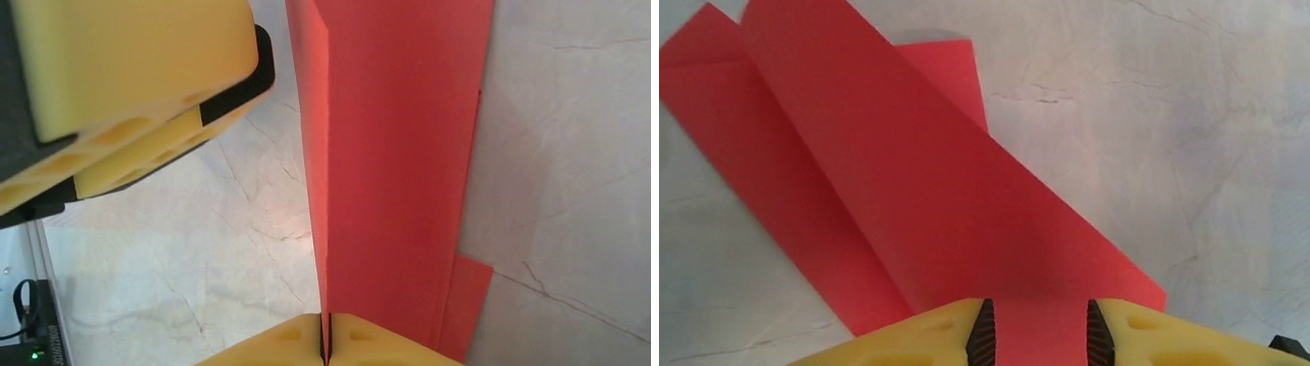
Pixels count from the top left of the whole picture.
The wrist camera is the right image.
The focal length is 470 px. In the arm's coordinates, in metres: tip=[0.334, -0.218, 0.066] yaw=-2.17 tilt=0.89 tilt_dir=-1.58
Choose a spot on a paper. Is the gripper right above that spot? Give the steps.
Paper: pixel (899, 154)
Where the gripper would land: (944, 287)
Offset right in the image ≈ -0.010 m
Offset up in the image ≈ 0.033 m
Image right, in the arm's axes = (cos(yaw), sin(yaw)) = (cos(-2.17), sin(-2.17)) = (-0.564, -0.826)
Image up, in the arm's axes = (-sin(yaw), cos(yaw)) = (0.826, -0.564)
Move = offset right × image right + offset up × image up = -0.010 × (-0.564, -0.826) + 0.033 × (0.826, -0.564) = (0.033, -0.010) m
Goal = tip + move = (0.334, -0.218) + (0.033, -0.010) = (0.367, -0.228) m
Length of the move = √(0.033² + (-0.010)²) = 0.034 m
Lined up (within 0.02 m)? 0.034 ≥ 0.02, so no
